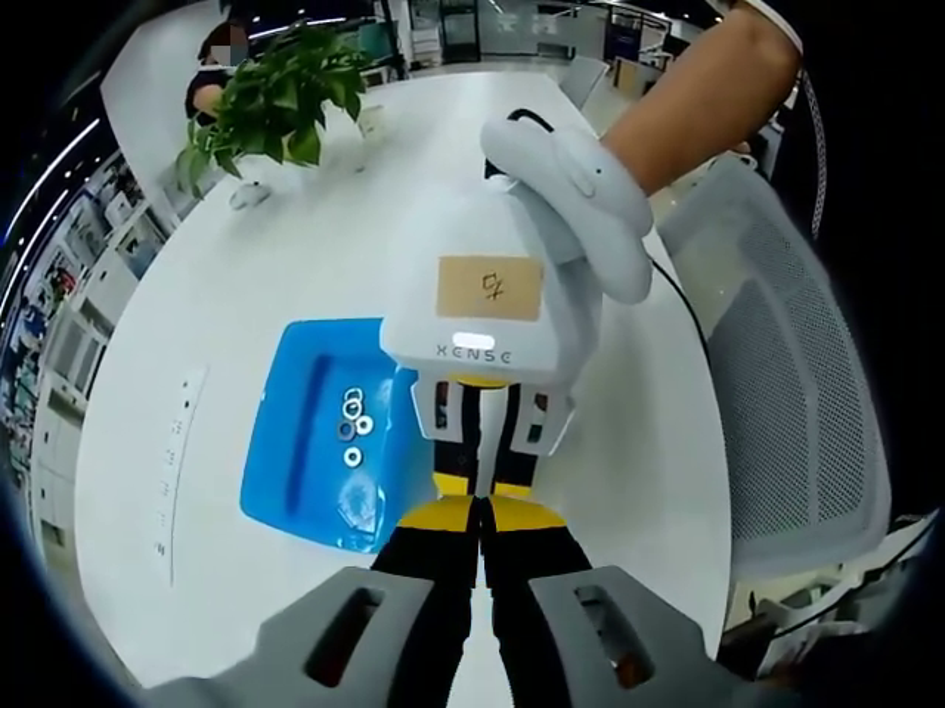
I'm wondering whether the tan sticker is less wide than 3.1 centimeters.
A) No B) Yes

B

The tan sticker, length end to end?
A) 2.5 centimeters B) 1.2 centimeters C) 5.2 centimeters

A

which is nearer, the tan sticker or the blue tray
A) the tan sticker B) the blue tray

A

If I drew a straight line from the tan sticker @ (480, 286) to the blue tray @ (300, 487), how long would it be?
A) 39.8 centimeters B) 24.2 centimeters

B

